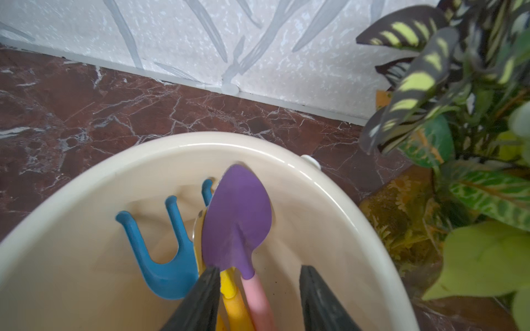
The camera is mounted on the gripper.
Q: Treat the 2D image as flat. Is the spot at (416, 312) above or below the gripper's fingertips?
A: below
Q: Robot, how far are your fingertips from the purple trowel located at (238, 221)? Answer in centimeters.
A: 6.6 centimeters
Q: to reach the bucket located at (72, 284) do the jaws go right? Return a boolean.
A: false
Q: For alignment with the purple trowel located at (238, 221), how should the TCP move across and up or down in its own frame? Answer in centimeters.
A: 1.8 centimeters to the left, 2.2 centimeters down
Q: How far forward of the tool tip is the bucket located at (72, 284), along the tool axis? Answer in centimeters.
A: 1.3 centimeters
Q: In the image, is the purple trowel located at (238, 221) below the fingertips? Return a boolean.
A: false
